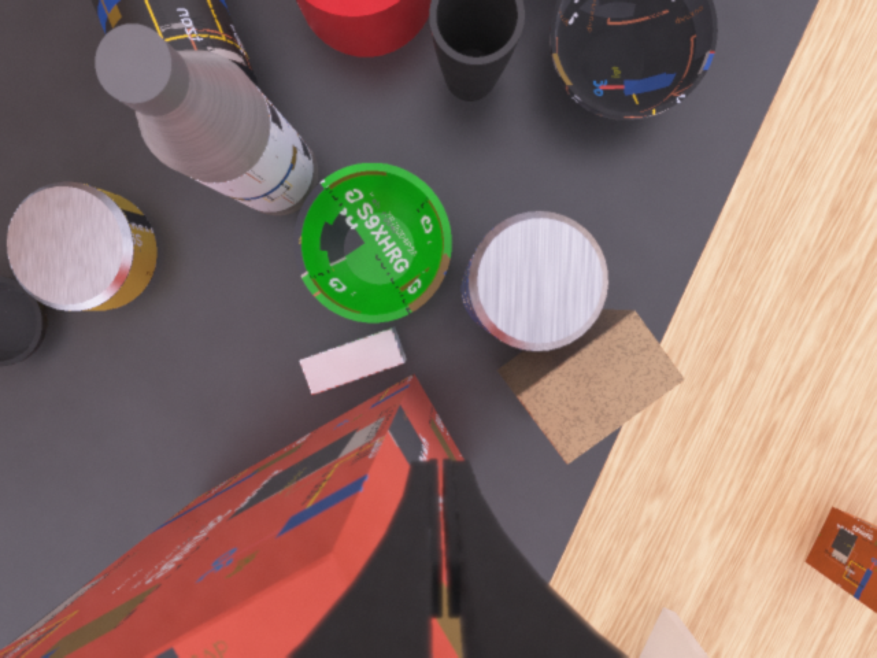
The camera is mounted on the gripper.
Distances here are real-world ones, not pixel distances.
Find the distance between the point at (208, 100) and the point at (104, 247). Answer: 0.163 m.
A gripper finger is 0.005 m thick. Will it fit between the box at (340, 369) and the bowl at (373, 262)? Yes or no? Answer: Yes.
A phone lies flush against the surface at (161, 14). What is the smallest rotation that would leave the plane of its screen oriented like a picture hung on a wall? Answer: 76 deg.
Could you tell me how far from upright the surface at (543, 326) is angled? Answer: 90 deg.
